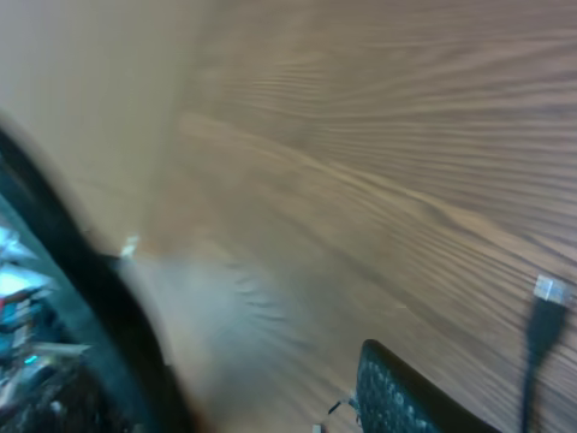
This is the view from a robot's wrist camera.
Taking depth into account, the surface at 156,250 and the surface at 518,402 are 64 cm apart.
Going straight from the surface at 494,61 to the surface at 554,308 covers 18 cm.
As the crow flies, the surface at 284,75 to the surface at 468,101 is 29 cm.
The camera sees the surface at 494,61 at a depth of 30 cm.
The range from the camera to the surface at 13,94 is 67 cm.
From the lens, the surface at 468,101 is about 31 cm away.
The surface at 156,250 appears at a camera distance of 74 cm.
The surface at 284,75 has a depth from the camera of 53 cm.
